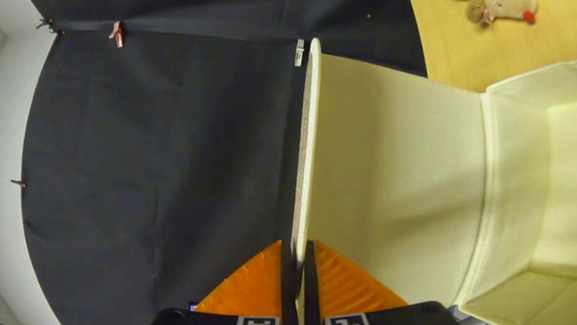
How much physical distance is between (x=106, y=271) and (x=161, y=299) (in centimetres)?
21.6

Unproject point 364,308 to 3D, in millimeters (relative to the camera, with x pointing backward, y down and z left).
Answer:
(-81, 60, -26)

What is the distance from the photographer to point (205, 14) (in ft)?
2.699

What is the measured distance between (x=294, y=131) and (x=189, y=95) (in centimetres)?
37.7

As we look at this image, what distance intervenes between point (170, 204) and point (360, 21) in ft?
3.168

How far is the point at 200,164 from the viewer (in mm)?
830

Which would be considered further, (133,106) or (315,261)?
(133,106)

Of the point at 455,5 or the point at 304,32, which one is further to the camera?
the point at 304,32

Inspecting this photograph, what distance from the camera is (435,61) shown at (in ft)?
1.686

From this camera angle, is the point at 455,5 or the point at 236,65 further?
the point at 236,65

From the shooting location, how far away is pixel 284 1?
2.494 ft

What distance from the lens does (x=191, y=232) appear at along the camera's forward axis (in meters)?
0.808

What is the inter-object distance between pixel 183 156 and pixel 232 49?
0.456m

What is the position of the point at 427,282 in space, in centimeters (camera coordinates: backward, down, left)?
(-19.7, 12.5, -11.9)

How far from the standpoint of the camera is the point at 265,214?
0.848m

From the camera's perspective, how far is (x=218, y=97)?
0.854 metres

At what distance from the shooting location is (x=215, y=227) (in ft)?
2.699
